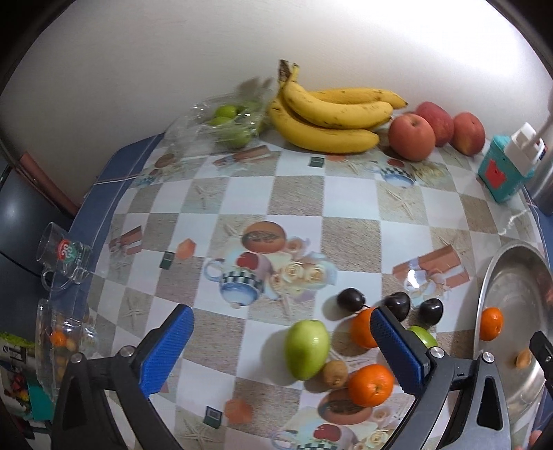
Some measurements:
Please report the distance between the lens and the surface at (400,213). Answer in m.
0.217
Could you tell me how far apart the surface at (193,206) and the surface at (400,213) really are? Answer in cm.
26.9
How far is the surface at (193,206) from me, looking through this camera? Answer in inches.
10.9
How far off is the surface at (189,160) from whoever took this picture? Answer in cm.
33.6
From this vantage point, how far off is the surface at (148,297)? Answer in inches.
9.1
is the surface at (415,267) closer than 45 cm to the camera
yes
